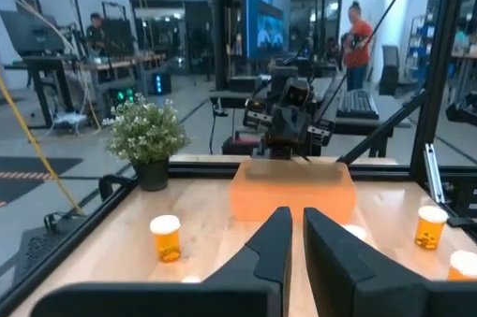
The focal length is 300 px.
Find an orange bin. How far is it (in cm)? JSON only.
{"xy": [273, 184], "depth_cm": 61.8}
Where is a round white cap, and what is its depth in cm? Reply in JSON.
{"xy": [165, 223], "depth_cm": 48.8}
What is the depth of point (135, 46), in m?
4.342
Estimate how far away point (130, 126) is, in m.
0.628
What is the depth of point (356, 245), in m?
0.075
